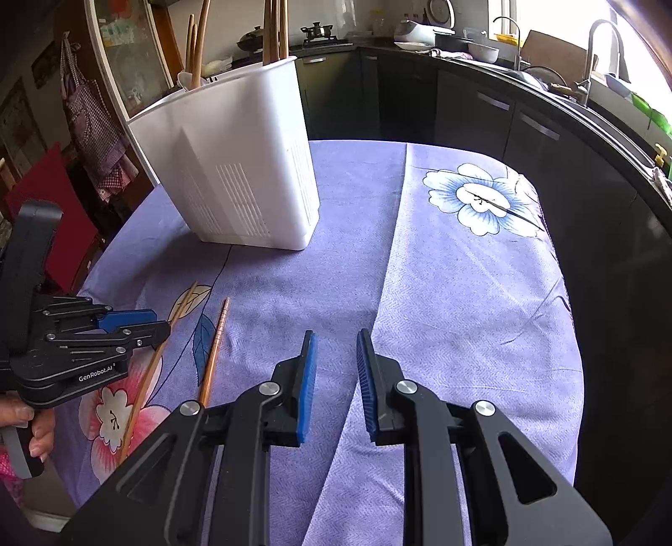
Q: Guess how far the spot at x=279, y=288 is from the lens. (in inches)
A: 8.4 in
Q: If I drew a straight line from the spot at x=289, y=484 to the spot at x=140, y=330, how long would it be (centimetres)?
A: 15.8 cm
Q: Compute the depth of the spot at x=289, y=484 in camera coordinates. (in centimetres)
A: 12.4 cm
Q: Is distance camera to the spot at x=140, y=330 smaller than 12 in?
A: Yes
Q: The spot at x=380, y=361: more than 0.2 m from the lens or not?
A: No
